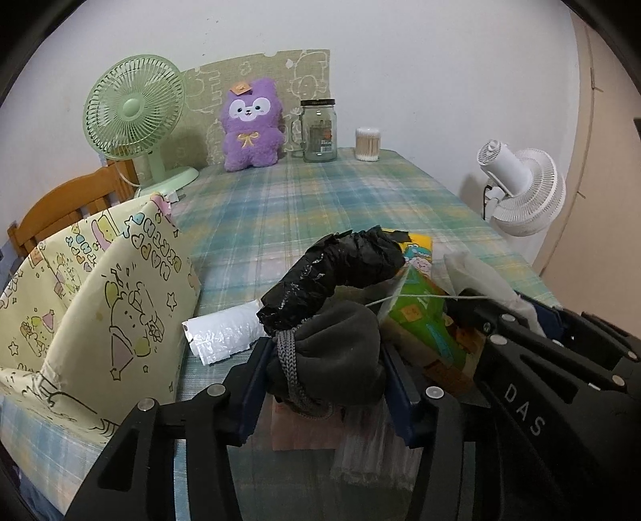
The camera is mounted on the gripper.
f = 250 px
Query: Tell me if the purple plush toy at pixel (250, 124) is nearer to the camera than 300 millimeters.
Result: No.
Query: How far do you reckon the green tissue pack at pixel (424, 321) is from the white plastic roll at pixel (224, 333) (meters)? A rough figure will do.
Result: 0.12 meters.
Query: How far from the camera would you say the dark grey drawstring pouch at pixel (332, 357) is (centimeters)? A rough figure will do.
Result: 10 centimeters.
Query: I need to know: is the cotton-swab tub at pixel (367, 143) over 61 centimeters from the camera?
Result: No.
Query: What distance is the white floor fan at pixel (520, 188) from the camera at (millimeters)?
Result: 470 millimeters.
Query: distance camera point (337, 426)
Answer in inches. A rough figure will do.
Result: 5 inches.
